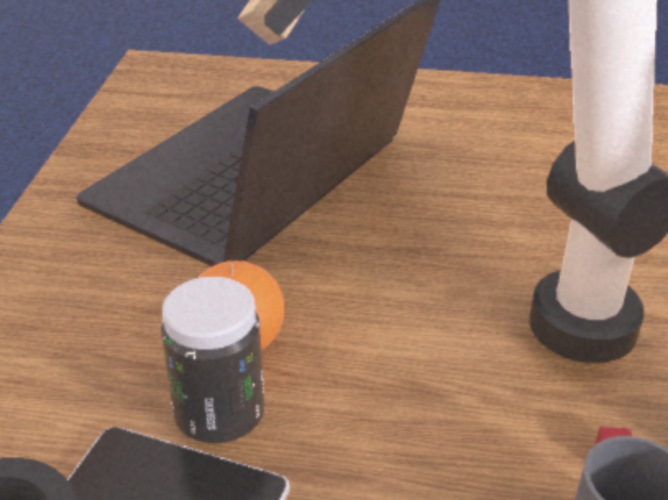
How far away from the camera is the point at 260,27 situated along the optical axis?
1.536 feet

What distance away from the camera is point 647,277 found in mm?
840

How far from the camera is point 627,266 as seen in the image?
71.4cm

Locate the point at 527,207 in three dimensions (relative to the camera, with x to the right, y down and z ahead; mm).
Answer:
(201, -44, 931)

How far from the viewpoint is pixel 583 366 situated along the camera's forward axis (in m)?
0.75

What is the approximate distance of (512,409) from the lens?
2.329ft

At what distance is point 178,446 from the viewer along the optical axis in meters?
0.67

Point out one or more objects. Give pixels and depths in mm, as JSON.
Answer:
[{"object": "laptop", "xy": [279, 148], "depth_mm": 779}, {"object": "phone", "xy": [176, 490], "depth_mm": 636}]

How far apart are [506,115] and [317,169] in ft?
1.03

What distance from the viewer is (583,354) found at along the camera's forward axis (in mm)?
741

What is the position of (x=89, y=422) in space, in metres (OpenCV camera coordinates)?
(-0.189, 0.133, 0.697)

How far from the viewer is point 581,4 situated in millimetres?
566
